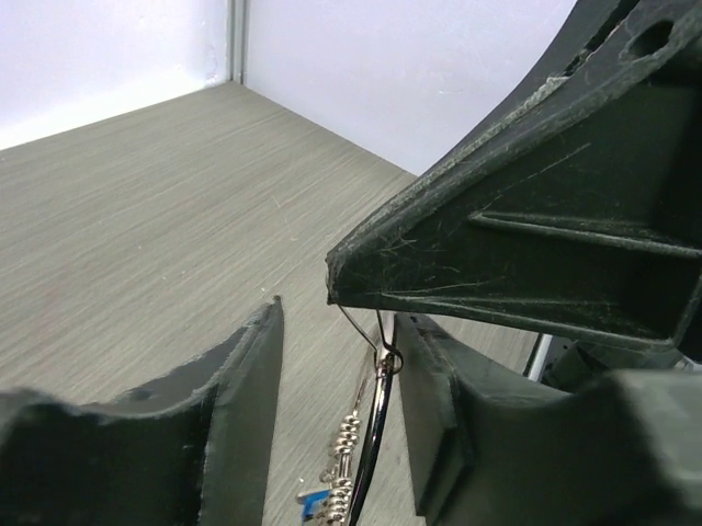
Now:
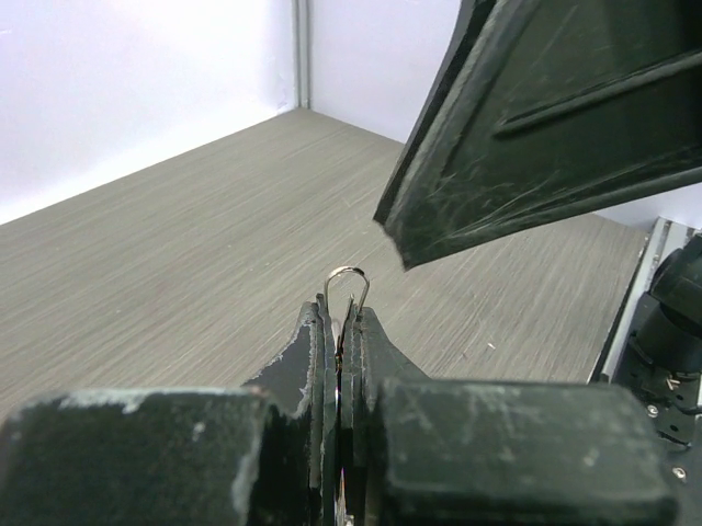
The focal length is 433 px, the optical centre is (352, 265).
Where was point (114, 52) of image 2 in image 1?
out of view
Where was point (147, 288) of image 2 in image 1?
[34, 297]
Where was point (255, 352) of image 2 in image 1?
hidden
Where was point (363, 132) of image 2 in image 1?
[299, 118]
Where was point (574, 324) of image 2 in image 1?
[496, 352]
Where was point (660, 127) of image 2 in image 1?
moved
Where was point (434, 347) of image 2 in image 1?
[359, 377]
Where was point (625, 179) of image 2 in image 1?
moved
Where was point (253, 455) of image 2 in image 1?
on the gripper
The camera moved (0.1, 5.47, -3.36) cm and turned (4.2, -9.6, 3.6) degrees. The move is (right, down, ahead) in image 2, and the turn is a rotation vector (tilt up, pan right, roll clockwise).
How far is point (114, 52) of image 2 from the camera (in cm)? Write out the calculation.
Match in image 1: out of view, so can't triangulate
Depth by eye ≈ 61.9 cm
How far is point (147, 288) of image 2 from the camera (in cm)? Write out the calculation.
Match in image 1: (34, 297)
Lens distortion: small
Corrected for the turn = (34, 297) rotated by (-4.2, 9.6, -3.6) degrees = (135, 341)
Parallax in y = 341 − 288 = 53 px
Pixels from centre = 341 − 265 = 76 px
Depth = (focal length × move down − pixels from centre × move ahead) / parallax = (433 × 5.47 − 76 × (-3.36)) / 53 = (2368.51 − (-255.36)) / 53 = 2623.87 / 53 = 49.5 cm
